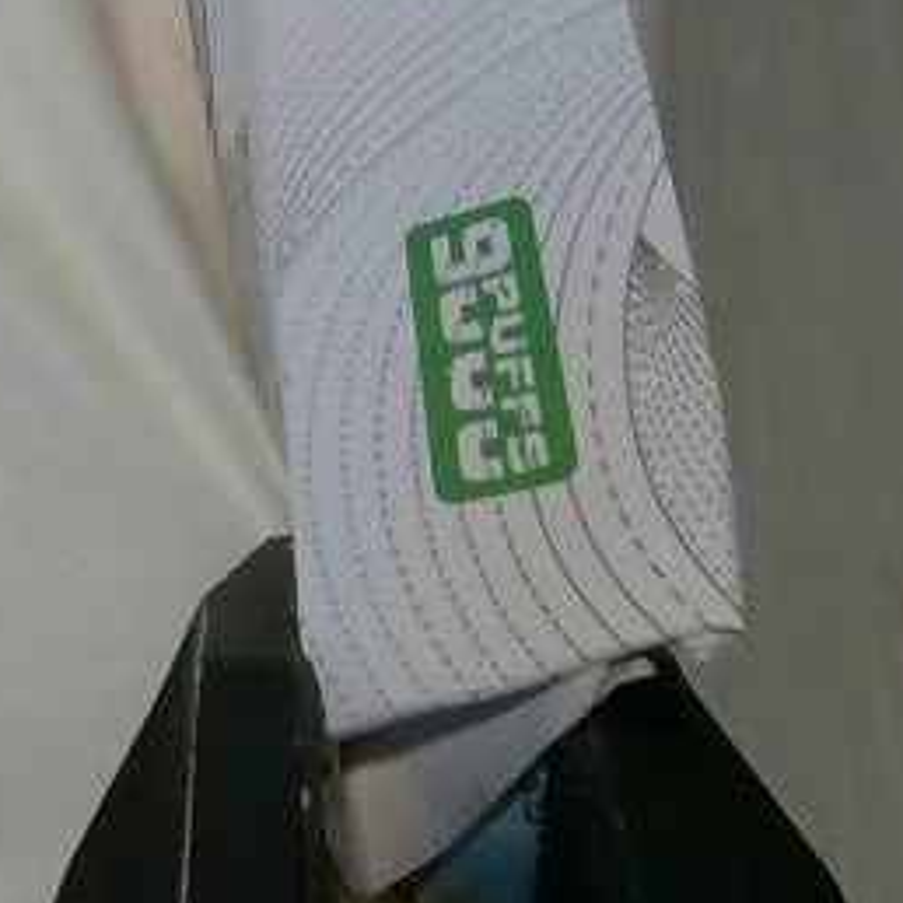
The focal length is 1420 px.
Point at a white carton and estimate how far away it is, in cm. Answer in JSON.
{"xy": [467, 285], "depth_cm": 9.6}
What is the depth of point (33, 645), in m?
0.106
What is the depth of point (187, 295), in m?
0.129
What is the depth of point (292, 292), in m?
0.103
